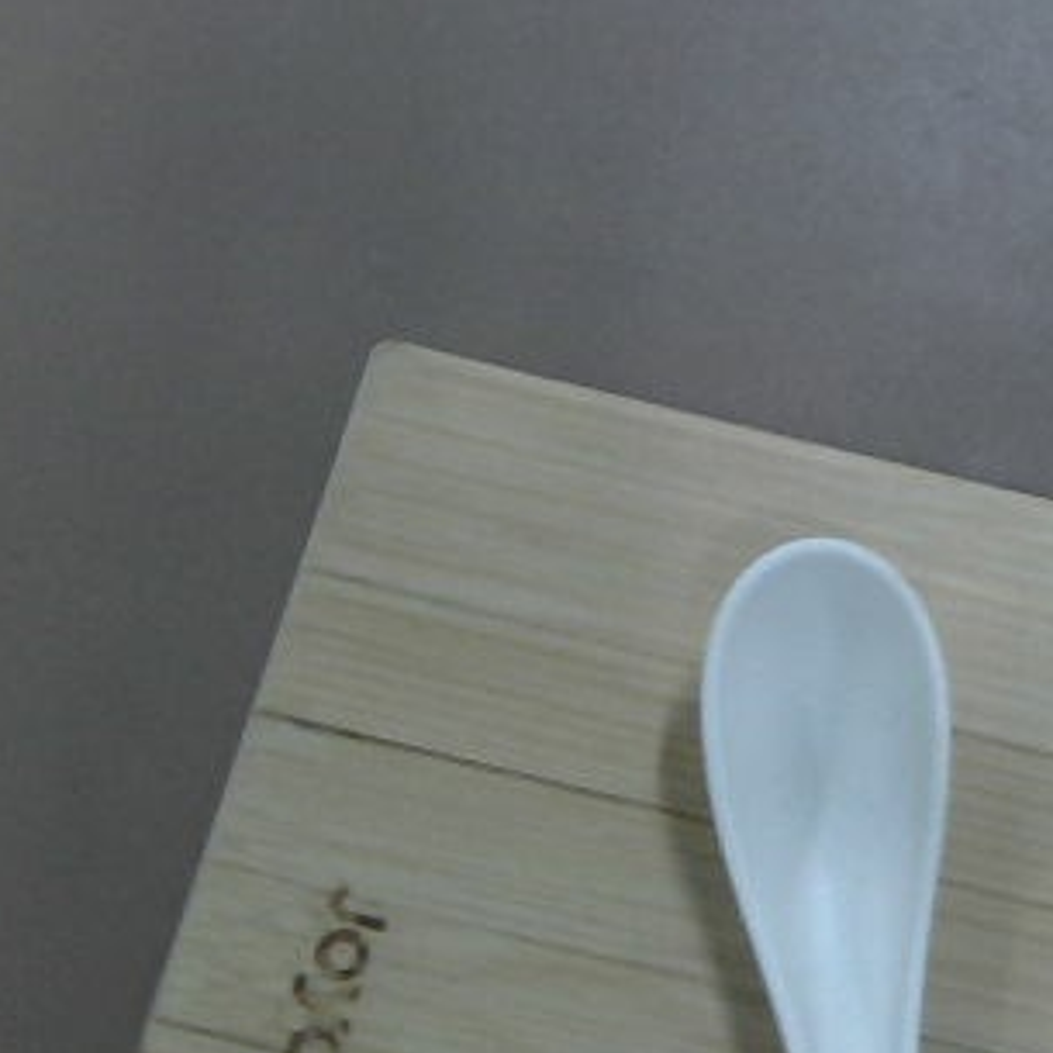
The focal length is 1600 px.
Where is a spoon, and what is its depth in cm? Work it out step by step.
Pixel: (823, 657)
Endpoints: (733, 887), (933, 887)
Size in pixels = 933 - 733 = 200 px
Actual size ~ 2.9 cm
Distance = focal length * actual size / size in pixels = 1600 * 2.9 / 200 = 23.2 cm
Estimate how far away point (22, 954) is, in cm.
24.2
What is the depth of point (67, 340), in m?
0.28
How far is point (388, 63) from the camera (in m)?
0.30
